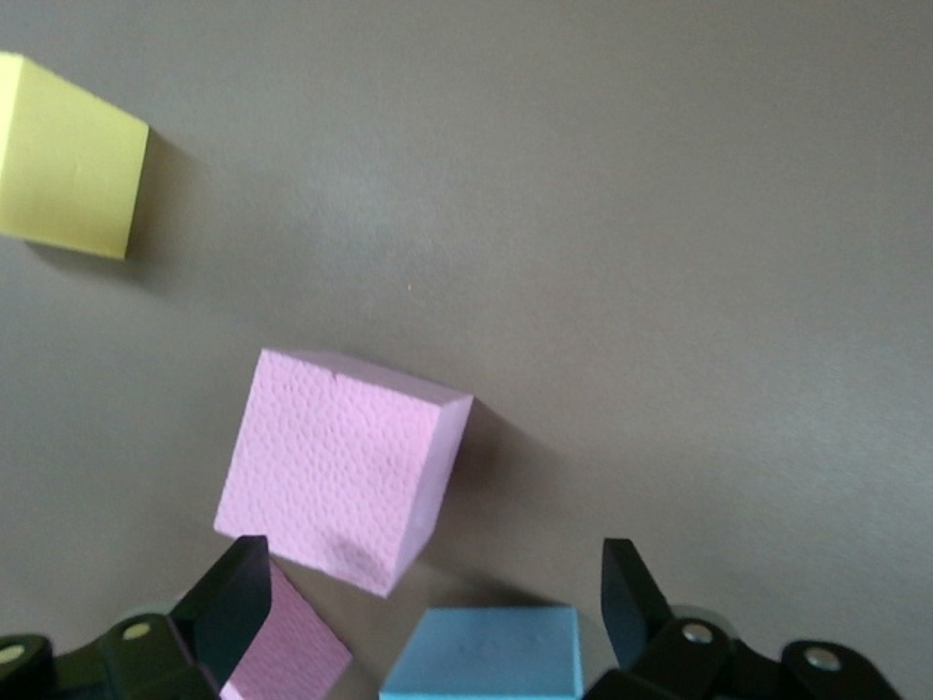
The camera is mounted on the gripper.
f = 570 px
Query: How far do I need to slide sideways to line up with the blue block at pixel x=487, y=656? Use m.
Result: right 0.016 m
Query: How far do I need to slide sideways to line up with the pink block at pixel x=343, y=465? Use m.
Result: left 0.028 m
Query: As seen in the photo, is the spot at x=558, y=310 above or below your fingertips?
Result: above
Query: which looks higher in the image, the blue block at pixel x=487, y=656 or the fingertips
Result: the fingertips
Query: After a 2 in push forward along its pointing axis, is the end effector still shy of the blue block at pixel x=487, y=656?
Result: nope
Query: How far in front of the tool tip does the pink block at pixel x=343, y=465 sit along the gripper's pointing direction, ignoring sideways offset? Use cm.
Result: 0.9 cm
